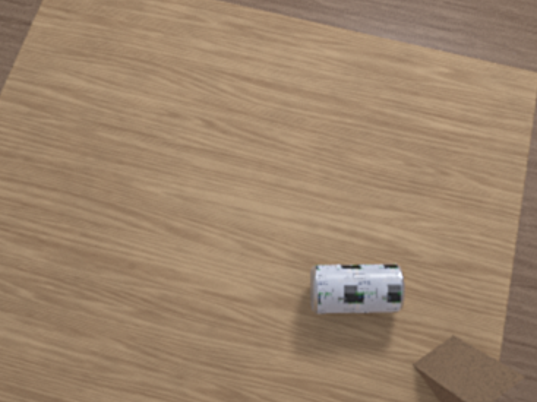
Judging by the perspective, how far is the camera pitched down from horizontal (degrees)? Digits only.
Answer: 68
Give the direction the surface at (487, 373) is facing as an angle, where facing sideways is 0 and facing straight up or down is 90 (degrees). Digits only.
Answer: 37
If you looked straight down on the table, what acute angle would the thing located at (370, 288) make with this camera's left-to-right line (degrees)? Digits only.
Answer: 1
